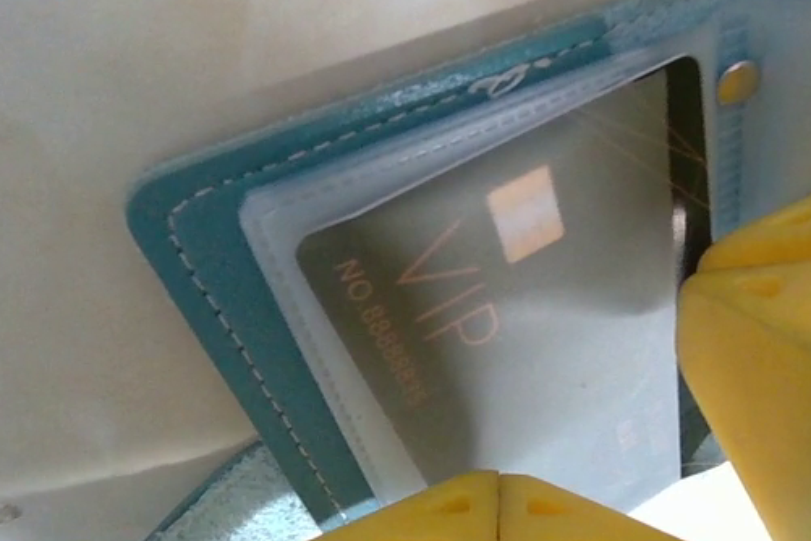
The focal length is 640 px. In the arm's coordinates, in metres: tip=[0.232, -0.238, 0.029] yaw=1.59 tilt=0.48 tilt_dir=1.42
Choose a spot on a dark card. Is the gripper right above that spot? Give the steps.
Dark card: pixel (475, 300)
Going straight down, the gripper lands at: (481, 475)
Gap right in the image ≈ 0.000 m
Gap up in the image ≈ 0.032 m
Image right, in the arm's axes = (cos(yaw), sin(yaw)) = (cos(1.59), sin(1.59)) = (-0.019, 1.000)
Image up, in the arm's axes = (-sin(yaw), cos(yaw)) = (-1.000, -0.019)
Move = gap right * image right + gap up * image up = 0.000 * (-0.019, 1.000) + 0.032 * (-1.000, -0.019) = (-0.032, -0.001) m
New position = tip + move = (0.232, -0.238) + (-0.032, -0.001) = (0.200, -0.239) m
Length of the move = sqrt((-0.032)^2 + (-0.001)^2) = 0.032 m
Lined up (within 0.02 m)? 0.032 >= 0.02, so no
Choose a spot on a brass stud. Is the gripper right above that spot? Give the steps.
Brass stud: pixel (735, 80)
Going straight down, the gripper lands at: (481, 475)
Gap right in the image ≈ 0.039 m
Gap up in the image ≈ 0.055 m
Image right, in the arm's axes = (cos(yaw), sin(yaw)) = (cos(1.59), sin(1.59)) = (-0.019, 1.000)
Image up, in the arm's axes = (-sin(yaw), cos(yaw)) = (-1.000, -0.019)
Move = gap right * image right + gap up * image up = 0.039 * (-0.019, 1.000) + 0.055 * (-1.000, -0.019) = (-0.056, 0.038) m
New position = tip + move = (0.232, -0.238) + (-0.056, 0.038) = (0.176, -0.200) m
Length of the move = sqrt((-0.056)^2 + 0.038^2) = 0.068 m
Lined up (within 0.02 m)? 0.068 >= 0.02, so no
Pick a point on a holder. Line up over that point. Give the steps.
Holder: pixel (199, 251)
Going straight down, the gripper lands at: (481, 475)
Gap right in the image ≈ -0.031 m
Gap up in the image ≈ 0.044 m
Image right, in the arm's axes = (cos(yaw), sin(yaw)) = (cos(1.59), sin(1.59)) = (-0.019, 1.000)
Image up, in the arm's axes = (-sin(yaw), cos(yaw)) = (-1.000, -0.019)
Move = gap right * image right + gap up * image up = -0.031 * (-0.019, 1.000) + 0.044 * (-1.000, -0.019) = (-0.043, -0.032) m
New position = tip + move = (0.232, -0.238) + (-0.043, -0.032) = (0.189, -0.270) m
Length of the move = sqrt((-0.043)^2 + (-0.032)^2) = 0.054 m
Lined up before the move (within 0.02 m)? 0.054 >= 0.02, so no
